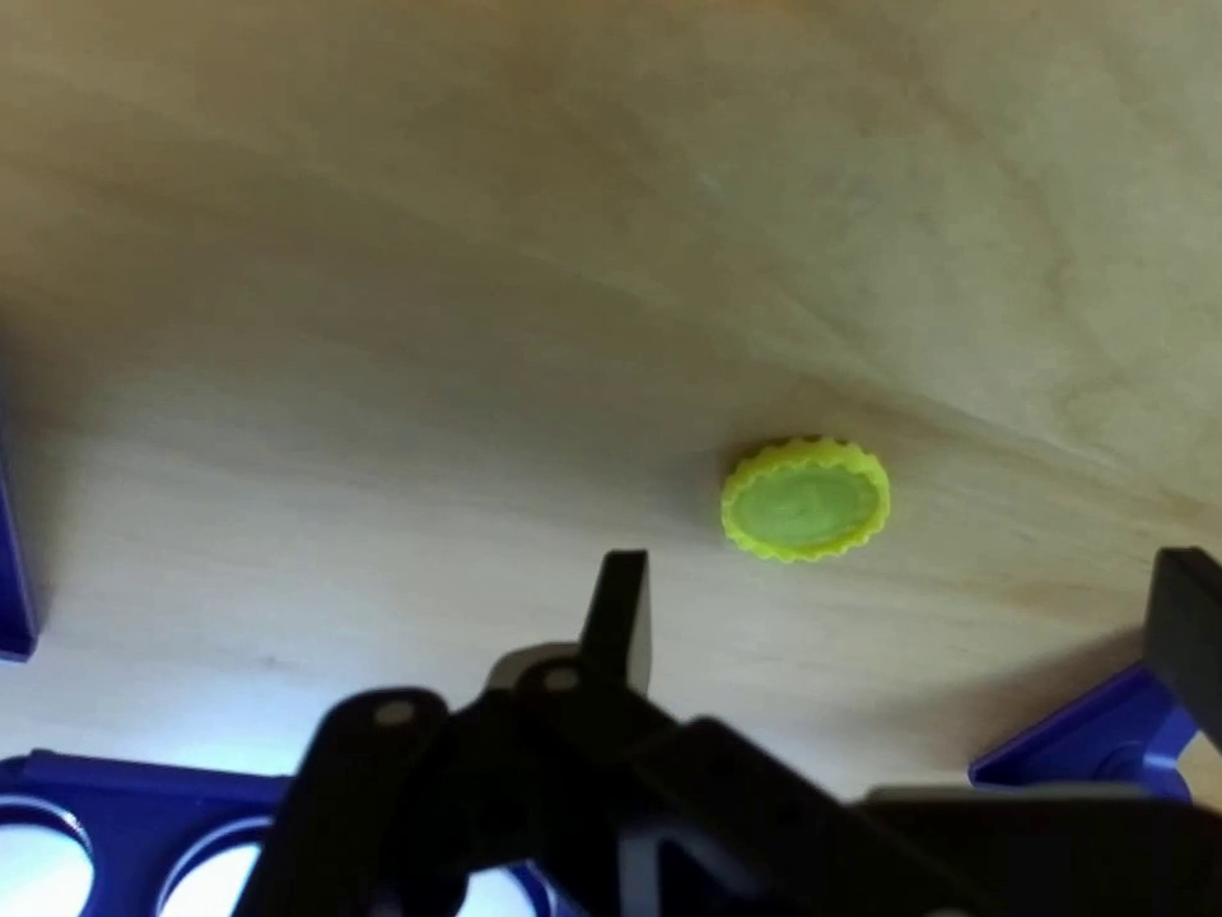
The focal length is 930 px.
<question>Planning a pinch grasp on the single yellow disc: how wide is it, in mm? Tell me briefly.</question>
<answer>I'd put it at 32 mm.</answer>
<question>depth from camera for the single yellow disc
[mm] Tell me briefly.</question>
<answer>It's roughly 173 mm from the lens.</answer>
